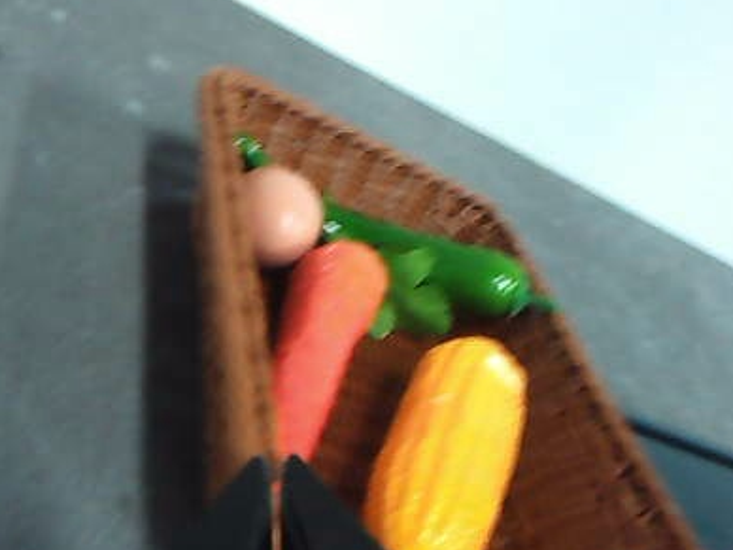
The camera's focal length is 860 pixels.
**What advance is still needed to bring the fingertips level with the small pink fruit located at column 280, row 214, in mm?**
About 251mm along the axis.

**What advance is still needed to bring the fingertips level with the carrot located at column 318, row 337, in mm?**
About 186mm along the axis.

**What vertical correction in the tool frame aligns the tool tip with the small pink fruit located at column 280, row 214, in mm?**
Go 35mm down.

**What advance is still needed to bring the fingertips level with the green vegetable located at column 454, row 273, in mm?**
About 284mm along the axis.

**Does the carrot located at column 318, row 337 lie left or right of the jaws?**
That's right.

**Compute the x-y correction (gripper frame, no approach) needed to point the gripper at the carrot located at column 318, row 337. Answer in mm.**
You'd move 14mm to the right and 64mm down.

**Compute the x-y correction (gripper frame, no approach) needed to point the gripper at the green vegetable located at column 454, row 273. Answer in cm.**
Move 8.5cm to the right and 7.4cm down.

